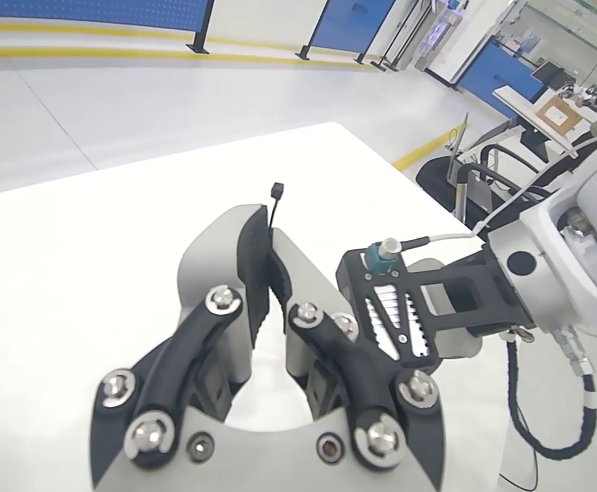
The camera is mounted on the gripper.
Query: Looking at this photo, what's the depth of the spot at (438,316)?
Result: 16.9 centimetres
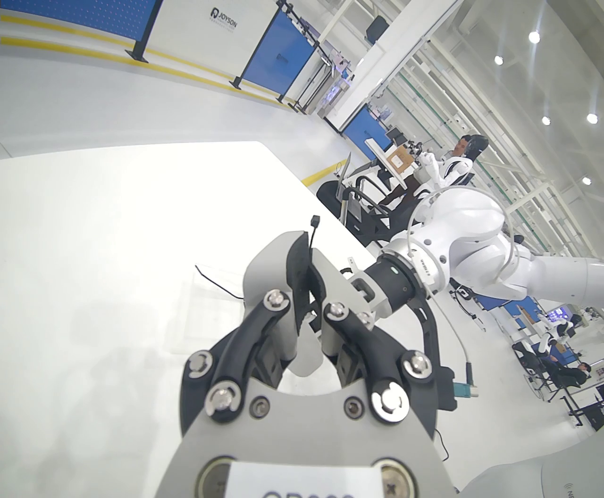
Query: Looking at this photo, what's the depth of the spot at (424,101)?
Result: 498.8 centimetres
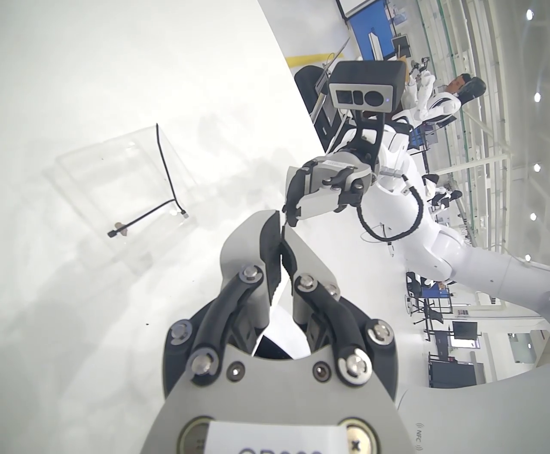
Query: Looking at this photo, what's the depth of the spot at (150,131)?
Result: 22.7 centimetres
